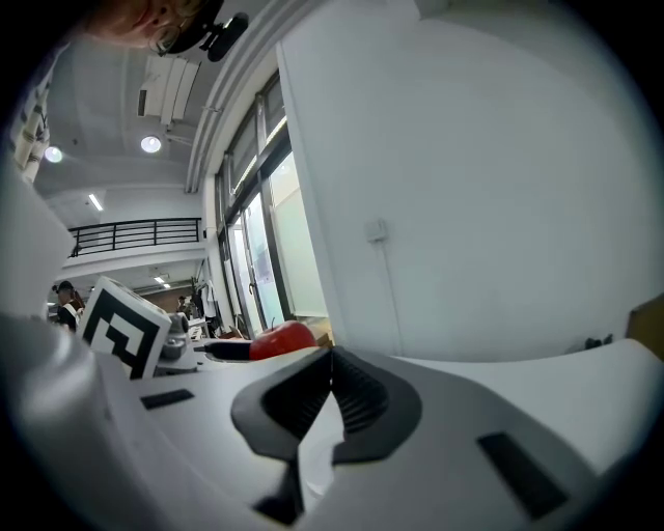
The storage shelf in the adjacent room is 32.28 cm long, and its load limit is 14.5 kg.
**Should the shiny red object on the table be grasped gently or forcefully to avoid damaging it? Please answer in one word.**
Gently

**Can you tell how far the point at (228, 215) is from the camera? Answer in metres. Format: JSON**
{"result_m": 2.44}

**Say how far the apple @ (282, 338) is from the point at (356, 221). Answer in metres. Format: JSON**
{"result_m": 0.62}

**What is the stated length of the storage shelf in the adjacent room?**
The stated length of the storage shelf is 32.28 cm.

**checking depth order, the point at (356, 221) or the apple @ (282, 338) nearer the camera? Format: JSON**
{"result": "apple @ (282, 338)"}

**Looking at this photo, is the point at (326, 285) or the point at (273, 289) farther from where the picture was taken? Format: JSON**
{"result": "point at (273, 289)"}

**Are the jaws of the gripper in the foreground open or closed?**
The gripper is closed, as the tips of its jaws are together.

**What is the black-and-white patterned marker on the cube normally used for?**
It is normally used to help a camera system determine position and orientation.

